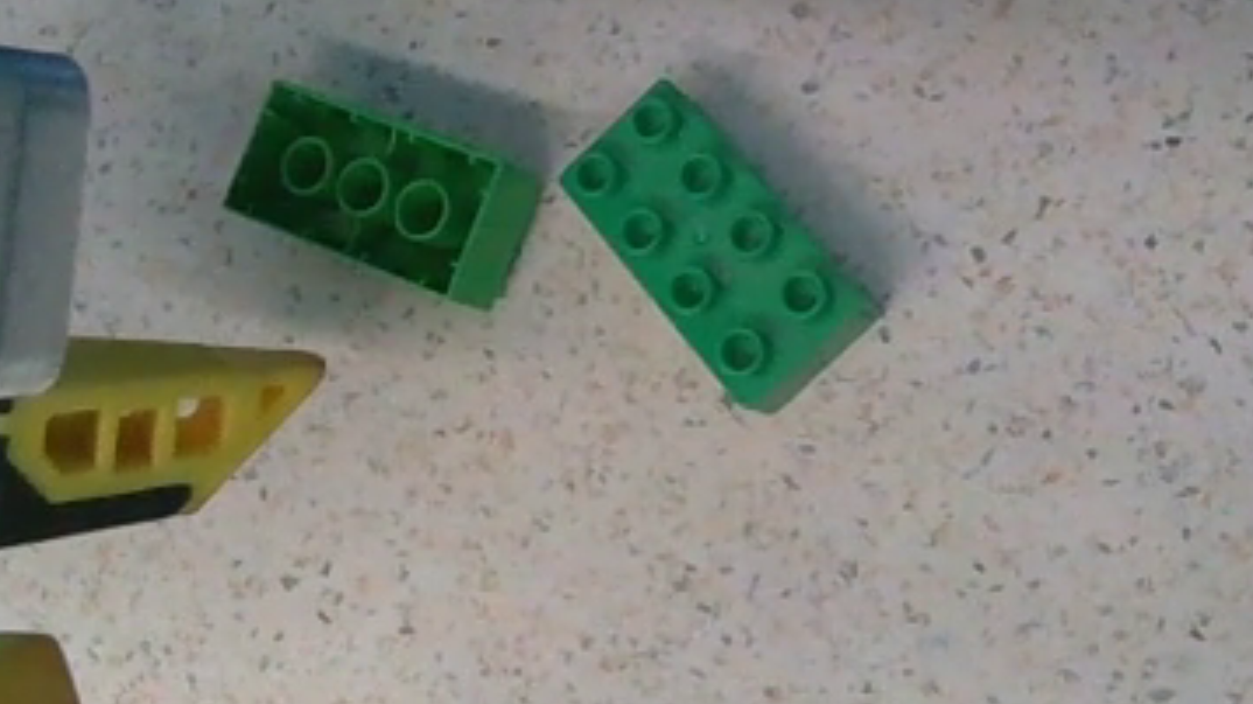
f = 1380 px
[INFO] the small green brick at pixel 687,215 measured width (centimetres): 3.1
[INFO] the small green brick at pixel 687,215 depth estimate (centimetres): 27.4
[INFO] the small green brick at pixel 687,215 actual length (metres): 0.065
